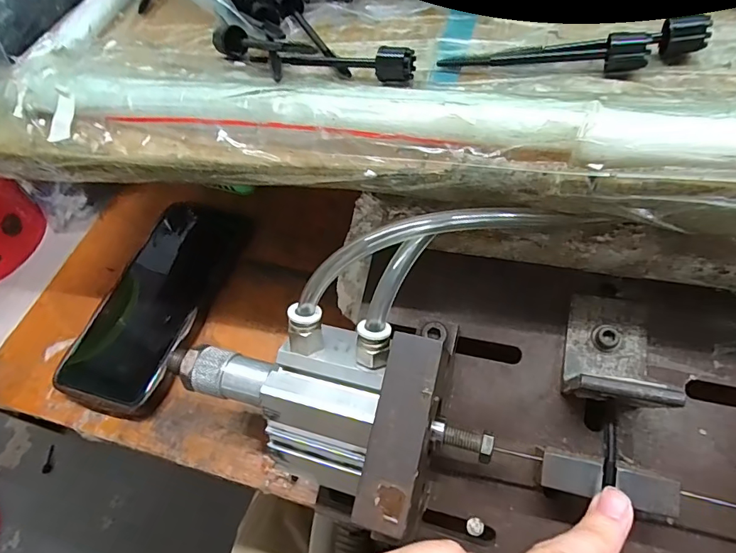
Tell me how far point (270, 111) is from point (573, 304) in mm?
170

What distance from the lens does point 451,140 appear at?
0.181 m

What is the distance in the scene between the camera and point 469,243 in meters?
0.270

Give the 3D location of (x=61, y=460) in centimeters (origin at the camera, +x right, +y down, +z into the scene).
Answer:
(-70.1, 42.0, 105.0)

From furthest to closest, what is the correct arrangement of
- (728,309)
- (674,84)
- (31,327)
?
1. (31,327)
2. (728,309)
3. (674,84)

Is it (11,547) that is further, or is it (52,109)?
(11,547)

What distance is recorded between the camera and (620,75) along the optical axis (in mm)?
200

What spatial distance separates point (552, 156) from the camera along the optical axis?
0.172 metres

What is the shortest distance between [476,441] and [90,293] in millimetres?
322

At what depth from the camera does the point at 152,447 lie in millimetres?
285

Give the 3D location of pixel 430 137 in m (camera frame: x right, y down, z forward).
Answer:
(0.025, -0.056, 0.184)

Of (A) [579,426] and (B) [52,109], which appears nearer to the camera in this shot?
(A) [579,426]

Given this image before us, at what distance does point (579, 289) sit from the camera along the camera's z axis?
0.770 ft

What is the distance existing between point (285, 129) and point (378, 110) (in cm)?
4.3

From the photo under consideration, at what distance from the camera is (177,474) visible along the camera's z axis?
1015mm

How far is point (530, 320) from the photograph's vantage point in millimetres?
235

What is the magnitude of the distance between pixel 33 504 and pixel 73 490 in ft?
0.272

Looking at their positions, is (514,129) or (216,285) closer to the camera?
(514,129)

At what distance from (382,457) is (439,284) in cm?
11.3

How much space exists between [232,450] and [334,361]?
0.125 m

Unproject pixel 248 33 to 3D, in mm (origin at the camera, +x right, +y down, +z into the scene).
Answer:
(-65, -132, 251)

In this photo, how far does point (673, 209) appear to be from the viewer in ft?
0.550

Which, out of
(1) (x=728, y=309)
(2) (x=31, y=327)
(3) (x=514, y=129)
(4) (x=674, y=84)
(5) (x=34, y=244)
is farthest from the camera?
(5) (x=34, y=244)
